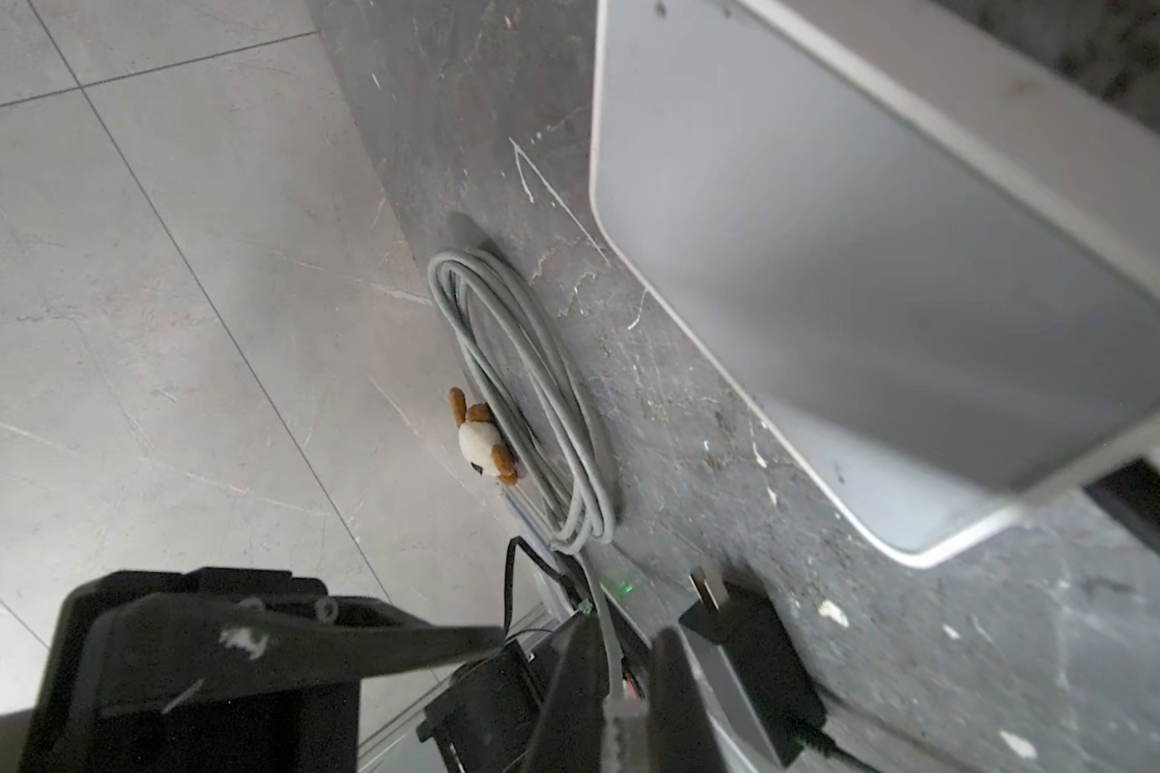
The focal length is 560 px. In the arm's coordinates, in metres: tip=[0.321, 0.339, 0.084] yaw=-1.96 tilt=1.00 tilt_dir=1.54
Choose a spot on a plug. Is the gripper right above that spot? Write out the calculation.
Plug: at (628, 758)
Spot straight below the gripper: (818, 499)
Offset right in the picture ≈ 0.014 m, after correcting for the viewing angle (in raw pixels, the point is left of the landing spot)
Offset up in the picture ≈ 0.014 m, after correcting for the viewing angle (in raw pixels, the point is below the landing spot)
Picture right, in the arm's axes = (cos(yaw), sin(yaw)) = (cos(-1.96), sin(-1.96)) = (-0.379, -0.925)
Picture up, in the arm's axes = (-sin(yaw), cos(yaw)) = (0.925, -0.379)
Move = offset right × picture right + offset up × picture up = 0.014 × (-0.379, -0.925) + 0.014 × (0.925, -0.379) = (0.008, -0.018) m
Goal = tip + move = (0.321, 0.339) + (0.008, -0.018) = (0.329, 0.321) m
Length of the move = √(0.008² + (-0.018)²) = 0.01970 m
Lined up (within 0.02 m)? 0.01970 < 0.02, so yes
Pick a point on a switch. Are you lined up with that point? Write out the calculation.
Switch: at (859, 225)
Spot straight below the gripper: (818, 499)
Offset right in the picture ≈ -0.009 m, after correcting for the viewing angle (in raw pixels, the point is right of the landing spot)
Offset up in the picture ≈ 0.058 m
Picture right, in the arm's axes = (cos(yaw), sin(yaw)) = (cos(-1.96), sin(-1.96)) = (-0.379, -0.925)
Picture up, in the arm's axes = (-sin(yaw), cos(yaw)) = (0.925, -0.379)
Move = offset right × picture right + offset up × picture up = -0.009 × (-0.379, -0.925) + 0.058 × (0.925, -0.379) = (0.057, -0.014) m
Goal = tip + move = (0.321, 0.339) + (0.057, -0.014) = (0.378, 0.325) m
Length of the move = √(0.057² + (-0.014)²) = 0.059 m
Lined up (within 0.02 m)? 0.059 ≥ 0.02, so no
